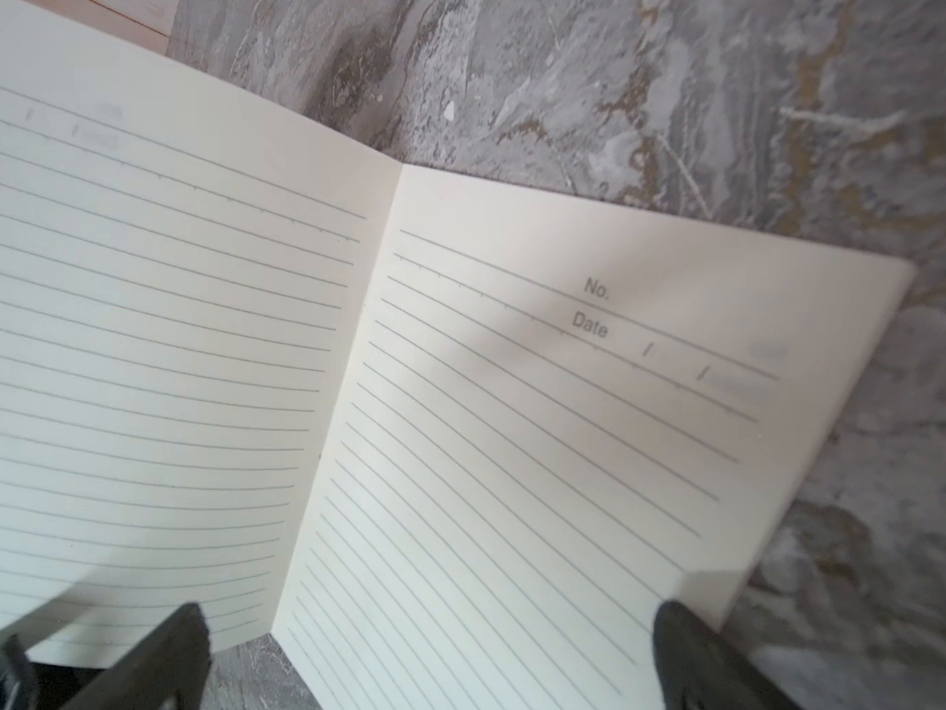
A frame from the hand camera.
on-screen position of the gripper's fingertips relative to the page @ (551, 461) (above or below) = below
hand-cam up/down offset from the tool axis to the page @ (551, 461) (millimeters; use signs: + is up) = +13
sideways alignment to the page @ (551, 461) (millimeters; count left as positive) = -29
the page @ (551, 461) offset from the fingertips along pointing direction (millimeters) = 36
